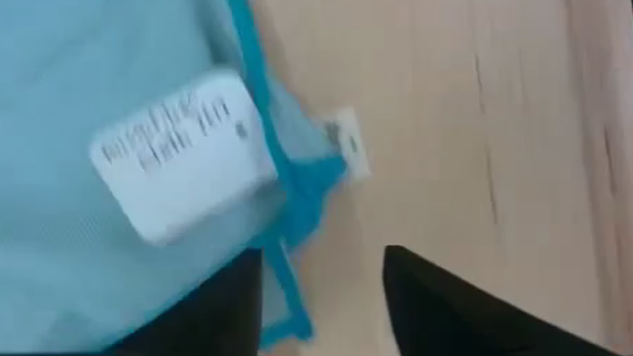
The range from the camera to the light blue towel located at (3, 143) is 0.147 m.
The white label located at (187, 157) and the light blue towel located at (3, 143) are 0.068 m apart.
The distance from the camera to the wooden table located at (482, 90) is 0.151 m.
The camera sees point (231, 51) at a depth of 0.148 m.
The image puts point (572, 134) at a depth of 0.153 m.
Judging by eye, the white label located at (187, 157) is 0.148 m from the camera.
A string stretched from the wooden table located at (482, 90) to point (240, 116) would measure 0.080 m.
